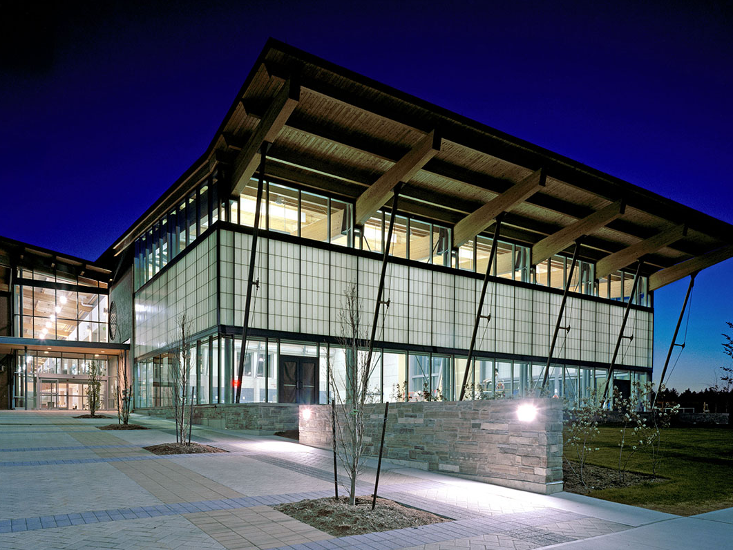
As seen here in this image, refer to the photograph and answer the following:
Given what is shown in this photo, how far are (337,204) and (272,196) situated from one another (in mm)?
3445

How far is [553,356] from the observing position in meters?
37.2

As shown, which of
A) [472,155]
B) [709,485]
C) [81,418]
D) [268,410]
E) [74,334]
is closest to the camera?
[709,485]

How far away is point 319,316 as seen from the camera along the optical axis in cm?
2758

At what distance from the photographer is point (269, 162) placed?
25896 mm

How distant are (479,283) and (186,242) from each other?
16.3 metres

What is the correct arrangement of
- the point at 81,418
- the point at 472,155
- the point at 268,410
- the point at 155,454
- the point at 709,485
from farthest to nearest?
1. the point at 81,418
2. the point at 472,155
3. the point at 268,410
4. the point at 155,454
5. the point at 709,485

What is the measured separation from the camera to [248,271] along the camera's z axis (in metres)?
25.7

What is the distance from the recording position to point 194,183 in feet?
95.0

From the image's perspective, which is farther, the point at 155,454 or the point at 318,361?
the point at 318,361

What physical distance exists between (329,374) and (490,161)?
790 inches

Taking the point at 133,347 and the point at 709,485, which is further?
the point at 133,347

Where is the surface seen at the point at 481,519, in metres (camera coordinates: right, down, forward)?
(1.56, 3.33, 7.89)

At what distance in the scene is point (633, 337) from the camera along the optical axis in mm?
41824

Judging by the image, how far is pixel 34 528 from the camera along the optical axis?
22.3 feet

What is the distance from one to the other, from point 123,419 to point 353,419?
21.6 metres

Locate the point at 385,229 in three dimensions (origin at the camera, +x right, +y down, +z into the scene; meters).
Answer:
(1.01, -2.39, 30.32)

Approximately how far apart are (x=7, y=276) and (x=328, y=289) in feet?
120

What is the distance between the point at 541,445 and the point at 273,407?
533 inches

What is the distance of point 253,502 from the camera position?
8.60 m

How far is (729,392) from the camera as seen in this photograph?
39.4 meters

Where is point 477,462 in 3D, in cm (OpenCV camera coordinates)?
(218, 367, 1135)

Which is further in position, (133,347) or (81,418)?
(133,347)
